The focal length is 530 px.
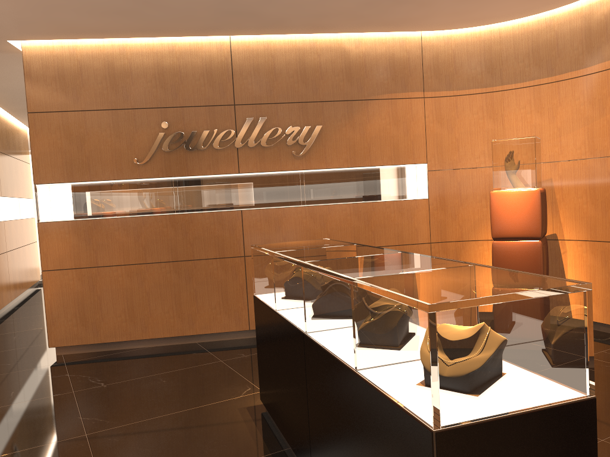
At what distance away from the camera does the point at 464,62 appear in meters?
5.97

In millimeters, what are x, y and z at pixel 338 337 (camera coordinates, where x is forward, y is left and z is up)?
(2264, -142, -466)

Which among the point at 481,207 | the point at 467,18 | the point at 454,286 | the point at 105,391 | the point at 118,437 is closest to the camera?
the point at 454,286

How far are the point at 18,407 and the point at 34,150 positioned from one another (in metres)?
2.65

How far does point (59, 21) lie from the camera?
4.89m

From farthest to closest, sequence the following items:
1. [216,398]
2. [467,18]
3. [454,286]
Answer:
[467,18] > [216,398] > [454,286]

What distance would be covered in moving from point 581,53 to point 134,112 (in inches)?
182

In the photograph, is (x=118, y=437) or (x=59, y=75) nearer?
(x=118, y=437)

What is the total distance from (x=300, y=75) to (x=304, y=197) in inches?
53.0

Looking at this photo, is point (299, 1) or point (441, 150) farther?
point (441, 150)

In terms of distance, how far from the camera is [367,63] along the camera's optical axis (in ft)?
19.4

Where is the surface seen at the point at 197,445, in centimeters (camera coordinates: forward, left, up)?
(340, 69, -140)

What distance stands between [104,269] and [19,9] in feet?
8.56

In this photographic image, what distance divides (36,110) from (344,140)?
3.28 m

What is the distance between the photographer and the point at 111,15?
4.83m

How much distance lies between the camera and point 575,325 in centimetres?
169

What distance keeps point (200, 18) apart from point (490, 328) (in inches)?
175

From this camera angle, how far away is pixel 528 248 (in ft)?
16.7

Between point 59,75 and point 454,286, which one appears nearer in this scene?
point 454,286

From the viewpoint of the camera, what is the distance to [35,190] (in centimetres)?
556

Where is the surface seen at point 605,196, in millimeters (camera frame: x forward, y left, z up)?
(5190, -2953, 319)

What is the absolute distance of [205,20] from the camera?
201 inches

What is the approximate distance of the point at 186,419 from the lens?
12.5 ft
